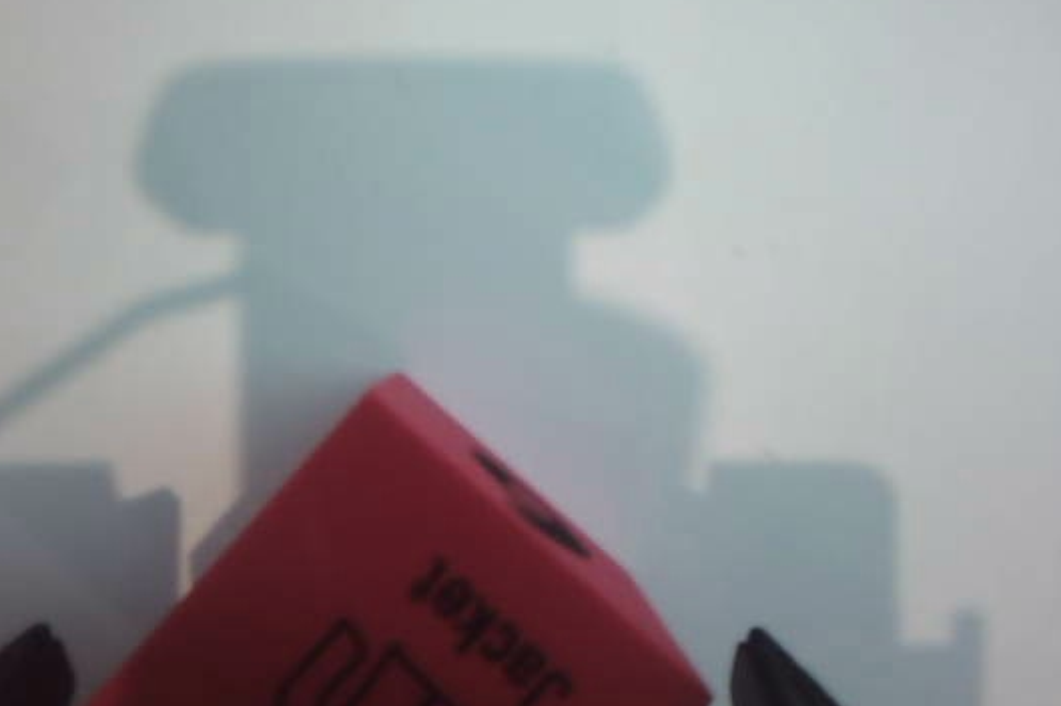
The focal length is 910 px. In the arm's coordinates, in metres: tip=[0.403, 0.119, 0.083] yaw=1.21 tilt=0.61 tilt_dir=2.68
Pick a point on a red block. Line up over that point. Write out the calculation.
Red block: at (398, 590)
Spot straight below the gripper: (402, 654)
Error right in the picture ≈ -0.001 m
Error up in the picture ≈ 0.007 m
Picture right, in the arm's axes = (cos(yaw), sin(yaw)) = (cos(1.21), sin(1.21)) = (0.353, 0.936)
Picture up, in the arm's axes = (-sin(yaw), cos(yaw)) = (-0.936, 0.353)
Move = error right * picture right + error up * picture up = -0.001 * (0.353, 0.936) + 0.007 * (-0.936, 0.353) = (-0.007, 0.002) m
Goal = tip + move = (0.403, 0.119) + (-0.007, 0.002) = (0.396, 0.121) m
Distance to move = sqrt((-0.007)^2 + 0.002^2) = 0.007 m
Already lined up (within 0.02 m)? 0.007 < 0.02, so yes
